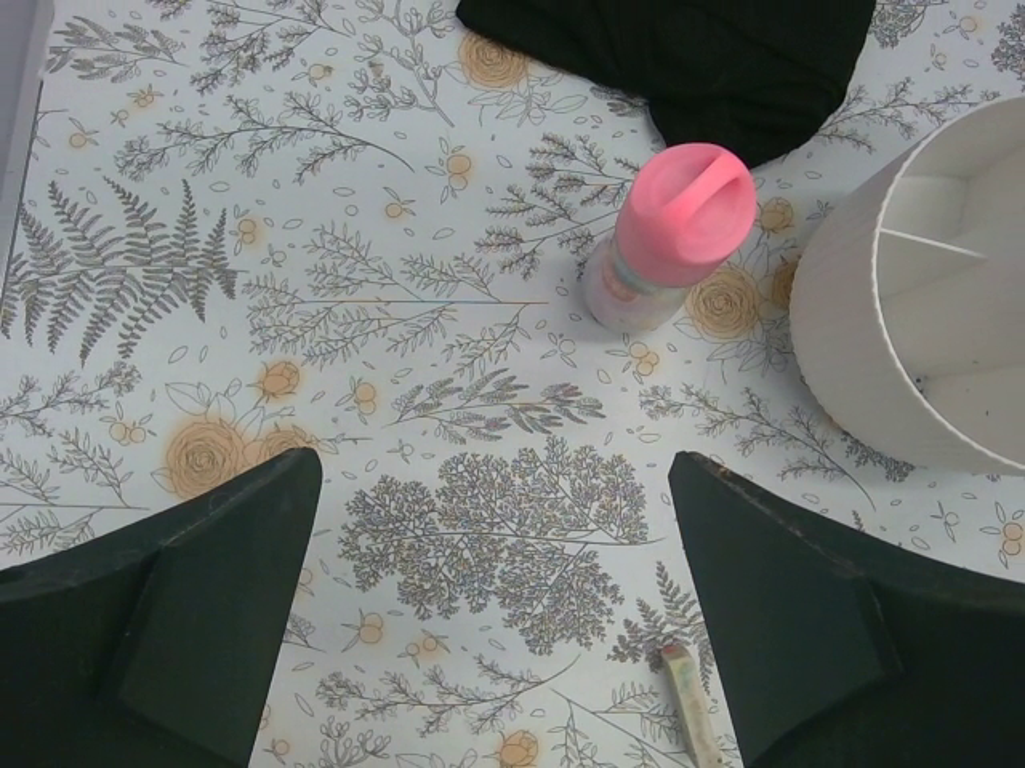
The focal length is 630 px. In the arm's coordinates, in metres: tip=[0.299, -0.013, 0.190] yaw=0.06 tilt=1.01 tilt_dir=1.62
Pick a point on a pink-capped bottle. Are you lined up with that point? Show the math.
Pink-capped bottle: at (689, 208)
Where the gripper would land if it went straight down: (489, 470)
Gap right in the picture ≈ 0.060 m
Gap up in the picture ≈ 0.081 m
Picture right, in the arm's axes = (cos(yaw), sin(yaw)) = (cos(0.06), sin(0.06)) = (0.998, 0.060)
Picture up, in the arm's axes = (-sin(yaw), cos(yaw)) = (-0.060, 0.998)
Move = gap right × picture right + gap up × picture up = 0.060 × (0.998, 0.060) + 0.081 × (-0.060, 0.998) = (0.055, 0.084) m
Goal = tip + move = (0.299, -0.013) + (0.055, 0.084) = (0.354, 0.071) m
Distance to move = √(0.055² + 0.084²) = 0.100 m
Lined up (within 0.02 m)? 0.100 ≥ 0.02, so no
